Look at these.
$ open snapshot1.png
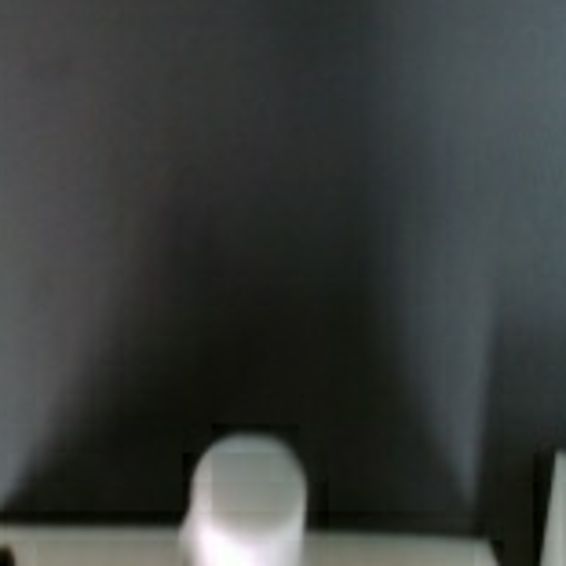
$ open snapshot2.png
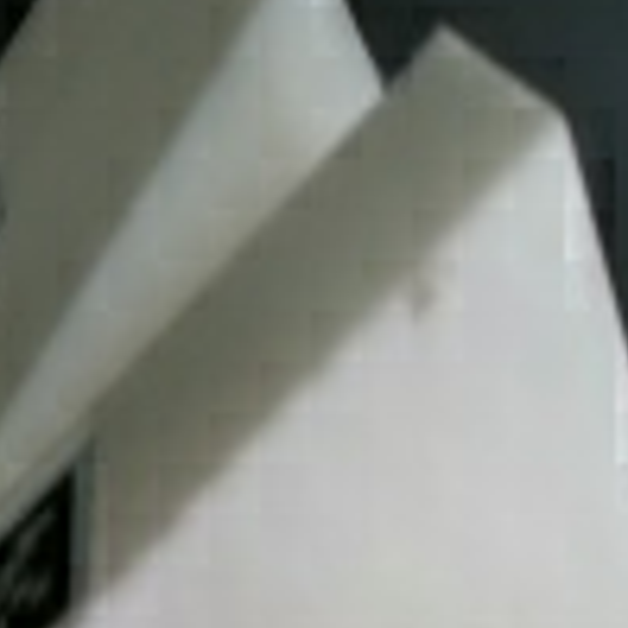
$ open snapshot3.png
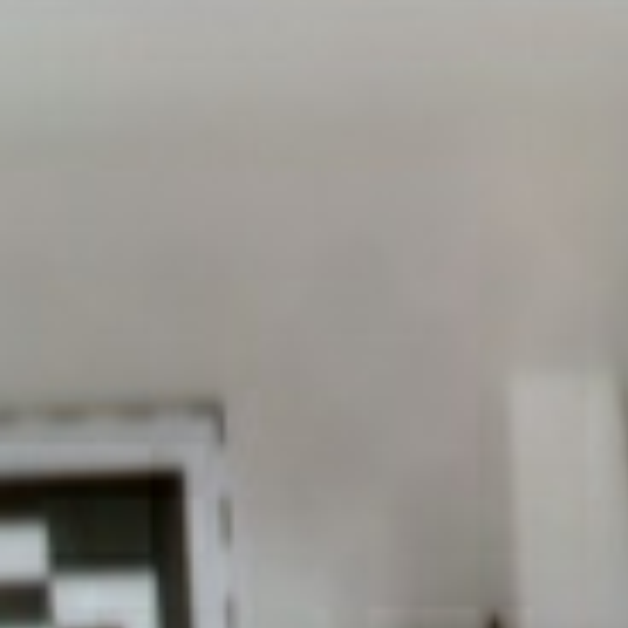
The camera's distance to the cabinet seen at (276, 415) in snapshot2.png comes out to 3.5 inches.
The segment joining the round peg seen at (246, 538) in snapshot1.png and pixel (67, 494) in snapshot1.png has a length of 2.3 inches.
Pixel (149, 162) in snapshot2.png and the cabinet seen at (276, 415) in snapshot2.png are 1.8 inches apart.
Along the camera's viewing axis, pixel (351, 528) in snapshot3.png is 4.4 inches out.
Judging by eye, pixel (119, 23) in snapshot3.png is 4.0 inches from the camera.
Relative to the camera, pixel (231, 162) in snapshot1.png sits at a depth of 4.8 inches.
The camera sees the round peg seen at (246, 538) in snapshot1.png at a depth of 3.7 inches.
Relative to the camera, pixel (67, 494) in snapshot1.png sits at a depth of 5.3 inches.
